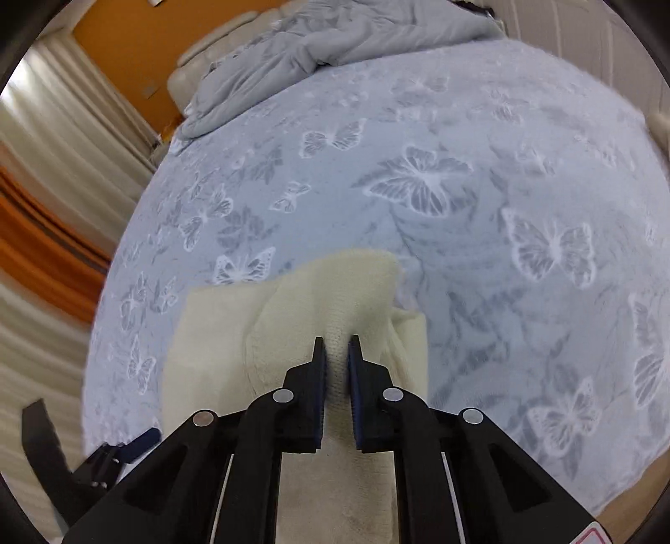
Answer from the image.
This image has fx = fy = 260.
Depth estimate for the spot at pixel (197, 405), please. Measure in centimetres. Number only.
18.3
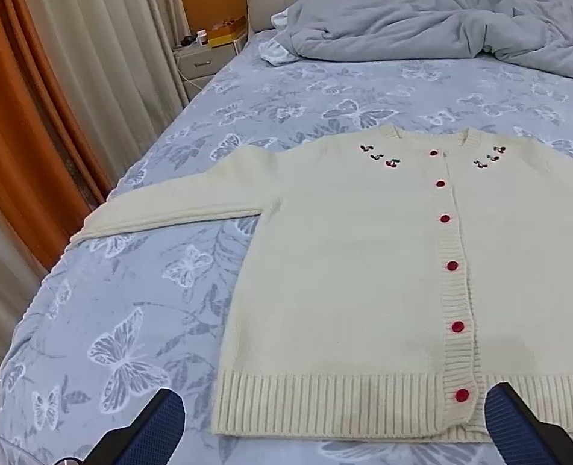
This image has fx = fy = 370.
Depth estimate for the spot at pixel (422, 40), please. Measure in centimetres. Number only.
103.3
